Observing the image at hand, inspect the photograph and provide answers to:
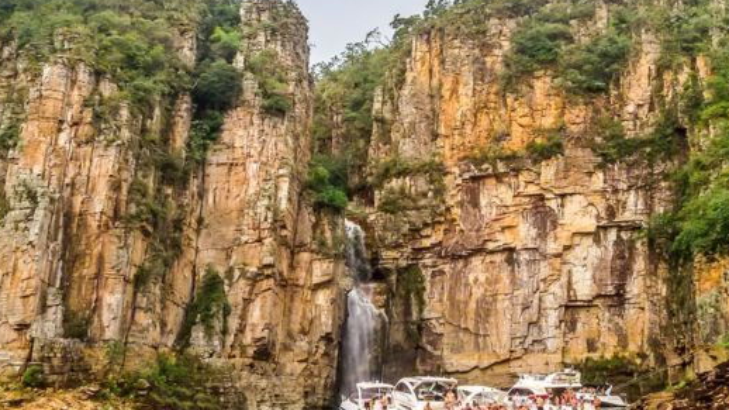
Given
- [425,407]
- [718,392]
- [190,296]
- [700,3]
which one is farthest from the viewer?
[700,3]

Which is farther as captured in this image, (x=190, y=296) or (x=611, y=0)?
(x=611, y=0)

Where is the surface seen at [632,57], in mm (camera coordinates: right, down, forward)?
(17714, -9773, 53593)

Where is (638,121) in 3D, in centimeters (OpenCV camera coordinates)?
(1754, -533, 5208)

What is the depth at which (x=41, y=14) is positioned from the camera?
159ft

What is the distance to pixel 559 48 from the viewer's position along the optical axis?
56127mm

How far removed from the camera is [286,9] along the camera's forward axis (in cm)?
5890

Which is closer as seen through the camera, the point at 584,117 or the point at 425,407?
the point at 425,407

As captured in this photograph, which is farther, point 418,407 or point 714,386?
point 418,407

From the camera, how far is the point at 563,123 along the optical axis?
53.5 m

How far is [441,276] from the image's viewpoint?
52.7m

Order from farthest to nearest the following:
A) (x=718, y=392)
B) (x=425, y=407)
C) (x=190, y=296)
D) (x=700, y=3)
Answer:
(x=700, y=3) → (x=190, y=296) → (x=425, y=407) → (x=718, y=392)

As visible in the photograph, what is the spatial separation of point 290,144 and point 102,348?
1792 centimetres

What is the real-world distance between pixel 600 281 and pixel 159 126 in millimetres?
28179

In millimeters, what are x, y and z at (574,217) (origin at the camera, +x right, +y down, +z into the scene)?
(13133, 786, 50735)

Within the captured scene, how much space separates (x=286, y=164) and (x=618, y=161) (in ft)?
68.5

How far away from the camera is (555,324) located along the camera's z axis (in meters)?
49.4

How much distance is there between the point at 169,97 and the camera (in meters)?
49.5

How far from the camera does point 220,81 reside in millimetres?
51525

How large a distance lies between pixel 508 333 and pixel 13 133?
101 feet

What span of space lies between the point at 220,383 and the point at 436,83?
2713 centimetres

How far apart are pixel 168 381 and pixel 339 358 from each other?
12.3m

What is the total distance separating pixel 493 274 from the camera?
51335mm
